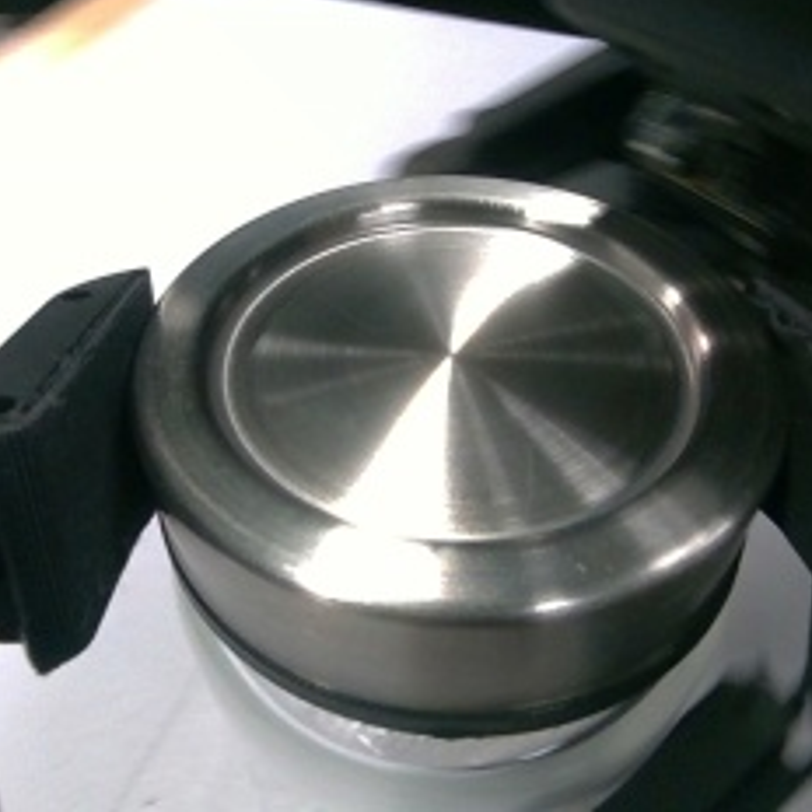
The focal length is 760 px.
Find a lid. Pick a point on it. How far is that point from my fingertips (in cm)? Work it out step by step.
Where the fingertips would meet: pixel (432, 359), depth ≈ 10.8 cm
Lid: pixel (456, 400), depth ≈ 8.7 cm
Forward = object depth - fingertip depth = 8.7 - 10.8 = -2.1 cm
Right of the fingertips ≈ 0.2 cm
Down from the fingertips ≈ 0.6 cm
Straight-line distance = √(forward² + right² + down²) = √((-2.1)² + 0.2² + 0.6²) = 2.2 cm
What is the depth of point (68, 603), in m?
0.080
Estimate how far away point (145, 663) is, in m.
0.241
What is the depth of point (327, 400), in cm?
8.8
